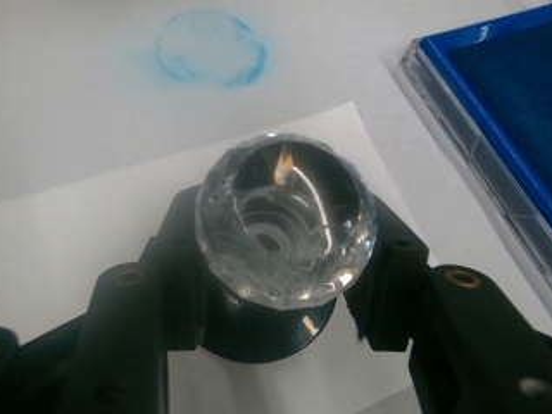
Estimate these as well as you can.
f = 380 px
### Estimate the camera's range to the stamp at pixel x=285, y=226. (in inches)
3.5in

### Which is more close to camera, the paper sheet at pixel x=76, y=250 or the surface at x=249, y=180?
the surface at x=249, y=180

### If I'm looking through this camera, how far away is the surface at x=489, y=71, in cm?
16.5cm

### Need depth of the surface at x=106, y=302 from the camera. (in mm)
64mm

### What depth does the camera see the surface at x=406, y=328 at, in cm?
8.6cm

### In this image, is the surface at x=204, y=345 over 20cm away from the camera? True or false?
false

